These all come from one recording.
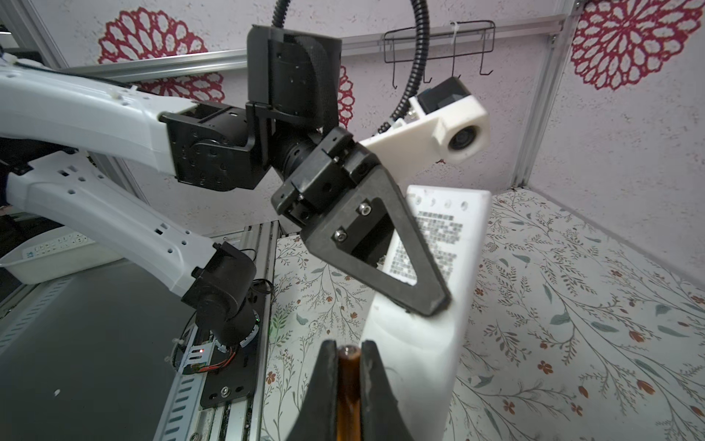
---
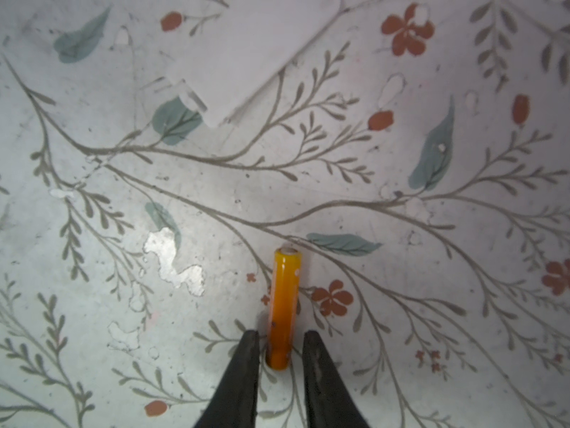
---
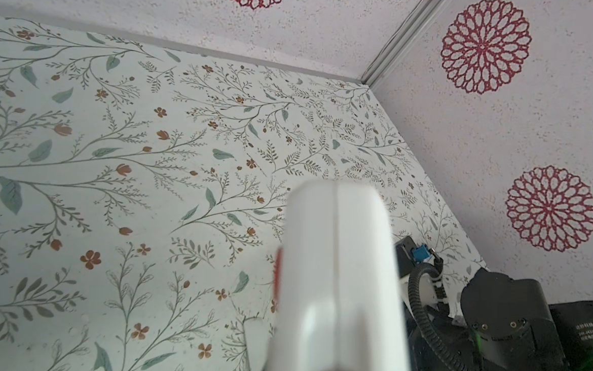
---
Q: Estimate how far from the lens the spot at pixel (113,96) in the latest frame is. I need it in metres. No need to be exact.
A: around 0.47 metres
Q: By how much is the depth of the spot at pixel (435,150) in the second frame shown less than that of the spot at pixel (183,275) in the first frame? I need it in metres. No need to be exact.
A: 0.21 metres
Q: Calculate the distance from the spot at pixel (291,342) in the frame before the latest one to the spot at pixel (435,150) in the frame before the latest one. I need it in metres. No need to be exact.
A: around 0.09 metres
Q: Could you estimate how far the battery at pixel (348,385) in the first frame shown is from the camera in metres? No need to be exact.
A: around 0.09 metres
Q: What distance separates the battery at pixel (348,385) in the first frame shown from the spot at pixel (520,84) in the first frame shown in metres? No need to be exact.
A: around 0.79 metres
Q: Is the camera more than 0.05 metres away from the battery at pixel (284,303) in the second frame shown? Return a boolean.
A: true
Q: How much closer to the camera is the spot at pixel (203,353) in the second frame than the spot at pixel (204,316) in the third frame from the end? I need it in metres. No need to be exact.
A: 0.23 metres
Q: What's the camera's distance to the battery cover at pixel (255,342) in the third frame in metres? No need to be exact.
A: around 0.39 metres
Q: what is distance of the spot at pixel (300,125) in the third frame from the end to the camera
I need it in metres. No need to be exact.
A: around 0.21 metres
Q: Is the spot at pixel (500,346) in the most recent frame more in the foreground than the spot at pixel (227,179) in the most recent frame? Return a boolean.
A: true
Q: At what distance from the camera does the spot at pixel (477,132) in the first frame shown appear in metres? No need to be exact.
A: around 0.16 metres
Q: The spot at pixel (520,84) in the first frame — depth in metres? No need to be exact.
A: around 0.63 metres
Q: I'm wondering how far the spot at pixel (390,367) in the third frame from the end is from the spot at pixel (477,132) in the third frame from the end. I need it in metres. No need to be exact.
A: around 0.14 metres
